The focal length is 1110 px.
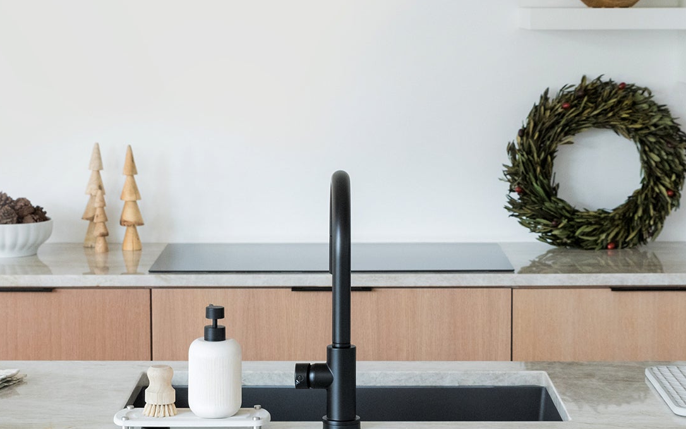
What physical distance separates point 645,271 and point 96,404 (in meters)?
1.79

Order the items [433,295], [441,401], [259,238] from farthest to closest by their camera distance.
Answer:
[259,238]
[433,295]
[441,401]

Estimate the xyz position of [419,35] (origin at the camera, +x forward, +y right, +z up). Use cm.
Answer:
(371, 26, 60)

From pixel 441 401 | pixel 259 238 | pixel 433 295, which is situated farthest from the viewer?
pixel 259 238

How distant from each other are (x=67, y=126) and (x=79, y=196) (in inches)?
9.4

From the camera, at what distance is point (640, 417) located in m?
1.82

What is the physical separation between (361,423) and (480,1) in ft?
7.19

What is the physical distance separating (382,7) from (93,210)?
116 cm

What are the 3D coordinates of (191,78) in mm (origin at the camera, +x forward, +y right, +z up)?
(3761, -506, 456)

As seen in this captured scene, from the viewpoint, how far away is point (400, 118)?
3750 millimetres

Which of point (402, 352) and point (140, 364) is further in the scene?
point (402, 352)

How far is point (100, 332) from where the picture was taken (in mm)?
3266

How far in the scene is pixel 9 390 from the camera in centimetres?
204

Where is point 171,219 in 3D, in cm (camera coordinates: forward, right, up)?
(381, -58, -2)

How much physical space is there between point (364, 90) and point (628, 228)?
99 cm

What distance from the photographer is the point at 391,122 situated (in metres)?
3.75

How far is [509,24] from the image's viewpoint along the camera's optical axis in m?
3.69

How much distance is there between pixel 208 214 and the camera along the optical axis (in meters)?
3.81

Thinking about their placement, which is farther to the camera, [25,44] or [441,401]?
[25,44]

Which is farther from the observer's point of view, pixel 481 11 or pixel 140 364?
pixel 481 11

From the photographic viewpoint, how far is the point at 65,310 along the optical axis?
3.26 meters

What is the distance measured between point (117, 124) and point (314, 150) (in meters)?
0.67

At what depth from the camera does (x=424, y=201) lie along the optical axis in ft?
12.4
